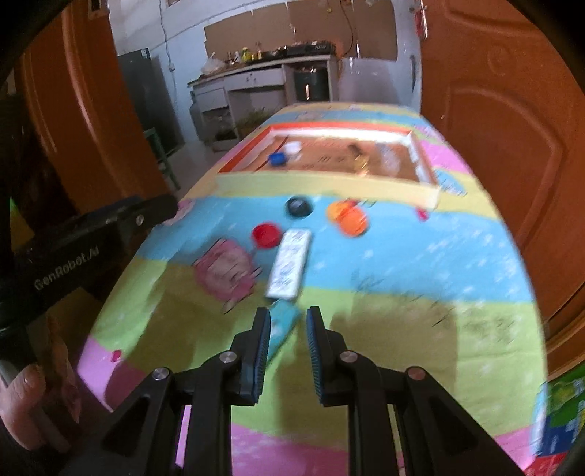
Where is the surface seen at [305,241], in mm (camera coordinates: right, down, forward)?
(14, -14, 216)

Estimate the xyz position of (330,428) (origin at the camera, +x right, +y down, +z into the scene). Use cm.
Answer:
(2.7, 11.6, 11.6)

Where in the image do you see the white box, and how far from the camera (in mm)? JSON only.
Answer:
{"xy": [290, 264], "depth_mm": 202}

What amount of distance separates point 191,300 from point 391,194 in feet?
0.812

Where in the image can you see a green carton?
(559, 413)

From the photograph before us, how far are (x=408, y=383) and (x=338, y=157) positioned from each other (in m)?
0.350

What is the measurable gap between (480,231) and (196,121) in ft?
7.980

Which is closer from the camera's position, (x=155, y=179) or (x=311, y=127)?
(x=155, y=179)

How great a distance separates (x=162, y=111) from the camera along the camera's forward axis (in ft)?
6.610

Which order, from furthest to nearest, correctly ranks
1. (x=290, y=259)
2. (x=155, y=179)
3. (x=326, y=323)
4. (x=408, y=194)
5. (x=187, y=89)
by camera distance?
(x=187, y=89)
(x=155, y=179)
(x=408, y=194)
(x=290, y=259)
(x=326, y=323)

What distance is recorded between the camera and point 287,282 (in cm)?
18.9

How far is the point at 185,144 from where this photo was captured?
2.472 m

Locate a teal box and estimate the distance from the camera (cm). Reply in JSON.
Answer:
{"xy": [283, 323], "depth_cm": 16.4}

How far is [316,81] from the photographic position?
1294 mm

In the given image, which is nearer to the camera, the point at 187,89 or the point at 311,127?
the point at 311,127

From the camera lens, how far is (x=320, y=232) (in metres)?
0.237

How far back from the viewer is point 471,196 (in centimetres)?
24.7

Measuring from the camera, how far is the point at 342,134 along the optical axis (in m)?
0.402

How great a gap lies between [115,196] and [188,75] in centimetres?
264.6

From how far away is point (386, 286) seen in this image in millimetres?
182
